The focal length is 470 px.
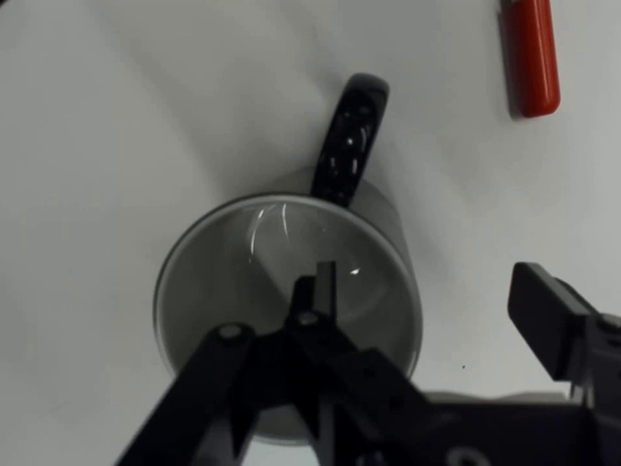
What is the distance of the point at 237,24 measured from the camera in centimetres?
22.5

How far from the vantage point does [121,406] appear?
0.916 ft

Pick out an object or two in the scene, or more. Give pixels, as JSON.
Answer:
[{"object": "cup", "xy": [207, 285]}]

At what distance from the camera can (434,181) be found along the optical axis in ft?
0.736

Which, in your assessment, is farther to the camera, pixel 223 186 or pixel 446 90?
pixel 223 186

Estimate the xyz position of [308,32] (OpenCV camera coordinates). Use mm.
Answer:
(-1, -93, 220)

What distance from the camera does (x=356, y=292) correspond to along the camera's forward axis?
24.0 cm

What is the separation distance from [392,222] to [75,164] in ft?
0.543

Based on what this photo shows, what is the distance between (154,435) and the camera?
8.5 cm

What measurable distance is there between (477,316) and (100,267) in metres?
0.200

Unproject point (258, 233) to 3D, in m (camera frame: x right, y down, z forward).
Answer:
(-0.026, 0.000, 0.242)

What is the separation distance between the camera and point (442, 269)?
0.233m

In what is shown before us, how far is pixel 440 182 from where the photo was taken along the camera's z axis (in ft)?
0.735

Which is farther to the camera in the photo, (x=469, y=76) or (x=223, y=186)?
(x=223, y=186)

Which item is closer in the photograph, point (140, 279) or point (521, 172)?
point (521, 172)

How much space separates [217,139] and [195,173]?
2.1cm

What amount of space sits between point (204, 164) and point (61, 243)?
0.092 m

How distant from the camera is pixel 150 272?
259 mm
